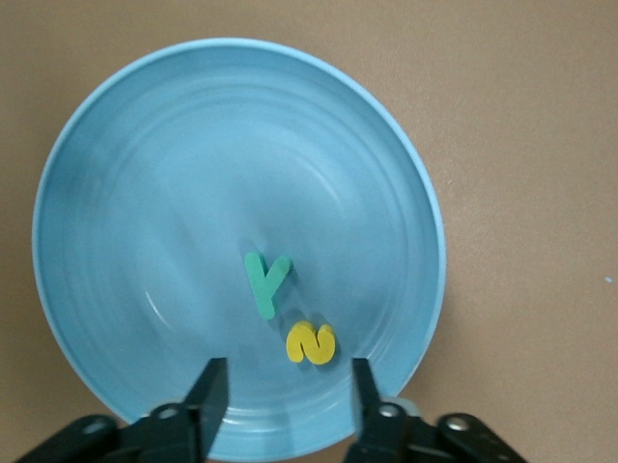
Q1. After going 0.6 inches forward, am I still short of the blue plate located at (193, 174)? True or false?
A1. True

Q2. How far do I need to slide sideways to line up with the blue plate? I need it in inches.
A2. 1.9 inches to the left

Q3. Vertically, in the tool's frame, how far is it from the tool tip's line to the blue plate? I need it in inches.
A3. 3.6 inches up

